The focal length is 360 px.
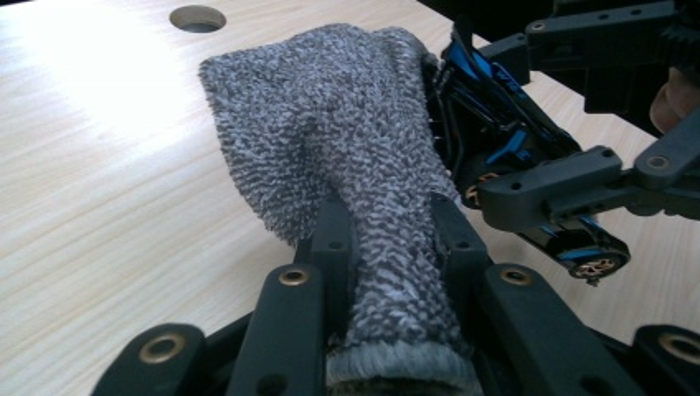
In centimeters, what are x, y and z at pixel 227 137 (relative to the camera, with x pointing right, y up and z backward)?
(-4.0, 1.9, -11.5)

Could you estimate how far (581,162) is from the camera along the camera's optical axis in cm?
11.2

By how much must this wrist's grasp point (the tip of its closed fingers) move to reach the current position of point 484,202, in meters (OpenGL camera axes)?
(0.037, 0.006, -0.012)

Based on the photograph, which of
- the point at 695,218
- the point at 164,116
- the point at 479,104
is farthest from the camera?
the point at 164,116

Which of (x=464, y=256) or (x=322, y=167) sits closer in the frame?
(x=464, y=256)

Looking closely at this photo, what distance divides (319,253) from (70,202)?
198 mm

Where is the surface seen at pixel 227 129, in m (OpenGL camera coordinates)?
(-0.040, 0.022, -0.116)

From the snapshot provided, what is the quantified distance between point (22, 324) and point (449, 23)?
0.462 meters

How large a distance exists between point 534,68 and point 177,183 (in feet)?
0.681

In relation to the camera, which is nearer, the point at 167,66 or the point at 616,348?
the point at 616,348

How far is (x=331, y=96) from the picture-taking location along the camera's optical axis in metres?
0.106

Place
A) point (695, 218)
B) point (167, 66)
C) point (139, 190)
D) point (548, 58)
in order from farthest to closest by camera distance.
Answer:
point (167, 66)
point (139, 190)
point (548, 58)
point (695, 218)

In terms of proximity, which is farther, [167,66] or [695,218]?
[167,66]

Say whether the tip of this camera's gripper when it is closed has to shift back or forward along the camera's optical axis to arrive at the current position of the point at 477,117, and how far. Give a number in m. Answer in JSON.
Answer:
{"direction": "forward", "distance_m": 0.026}

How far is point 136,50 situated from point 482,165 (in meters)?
0.290

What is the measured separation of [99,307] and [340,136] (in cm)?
15.7

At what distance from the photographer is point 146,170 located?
22.5cm

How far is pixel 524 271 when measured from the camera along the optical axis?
0.073 metres

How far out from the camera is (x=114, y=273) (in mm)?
184

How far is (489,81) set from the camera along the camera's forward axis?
13.6 cm

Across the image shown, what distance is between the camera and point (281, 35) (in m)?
0.343

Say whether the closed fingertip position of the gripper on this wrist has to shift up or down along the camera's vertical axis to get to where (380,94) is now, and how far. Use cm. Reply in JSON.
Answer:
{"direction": "up", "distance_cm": 3.9}

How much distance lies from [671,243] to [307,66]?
31.6 centimetres

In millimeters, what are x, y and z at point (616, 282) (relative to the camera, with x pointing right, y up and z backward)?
(182, -58, -243)

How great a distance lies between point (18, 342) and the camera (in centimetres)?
15.9

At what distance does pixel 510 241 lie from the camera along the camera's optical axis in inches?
9.74

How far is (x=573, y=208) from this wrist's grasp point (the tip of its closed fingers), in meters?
0.063
